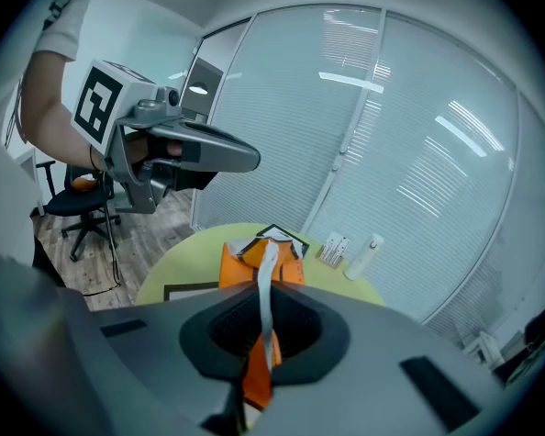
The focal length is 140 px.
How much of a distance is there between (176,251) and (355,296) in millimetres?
580

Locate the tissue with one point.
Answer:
[266, 278]

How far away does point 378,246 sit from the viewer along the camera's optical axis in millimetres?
401

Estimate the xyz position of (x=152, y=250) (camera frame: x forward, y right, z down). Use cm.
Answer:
(90.5, -98.0, 27.2)

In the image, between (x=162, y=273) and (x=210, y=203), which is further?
(x=210, y=203)

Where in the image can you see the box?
(241, 263)

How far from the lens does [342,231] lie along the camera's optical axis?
0.662 m

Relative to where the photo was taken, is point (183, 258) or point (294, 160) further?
point (294, 160)

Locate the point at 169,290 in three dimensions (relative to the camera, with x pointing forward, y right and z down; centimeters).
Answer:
(16.4, -15.3, 11.0)

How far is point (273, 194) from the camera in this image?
793 millimetres

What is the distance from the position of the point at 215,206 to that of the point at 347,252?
96.0cm

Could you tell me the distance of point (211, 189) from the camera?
1.010 m

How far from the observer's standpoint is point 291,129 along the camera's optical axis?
2.162ft

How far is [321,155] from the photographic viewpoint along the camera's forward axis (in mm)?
633

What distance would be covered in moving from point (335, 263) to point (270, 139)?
28.19 inches

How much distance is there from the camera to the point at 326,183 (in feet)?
2.126

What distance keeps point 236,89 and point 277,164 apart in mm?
632

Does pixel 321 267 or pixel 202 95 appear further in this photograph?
pixel 202 95

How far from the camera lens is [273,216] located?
2.702ft
